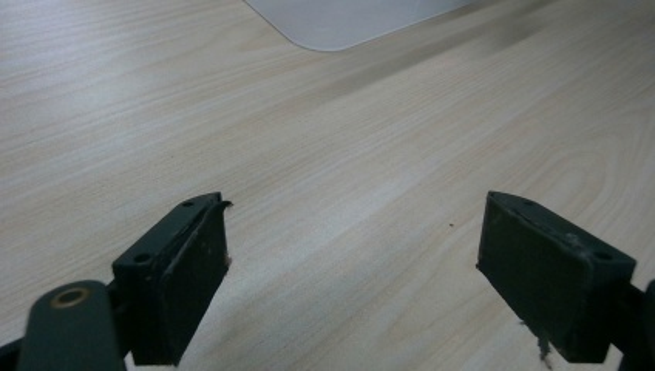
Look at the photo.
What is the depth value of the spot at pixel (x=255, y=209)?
Close to 5.8 in.
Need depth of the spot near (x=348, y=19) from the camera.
I'd say 9.8 in.
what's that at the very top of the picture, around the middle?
it's a smooth, pale grey thing with a rounded corner, mostly cut off by the edge of the photo.
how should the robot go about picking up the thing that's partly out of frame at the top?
move the camera to see it all first, then grip an edge gently
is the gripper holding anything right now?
no, its two jaws are open with nothing between them.
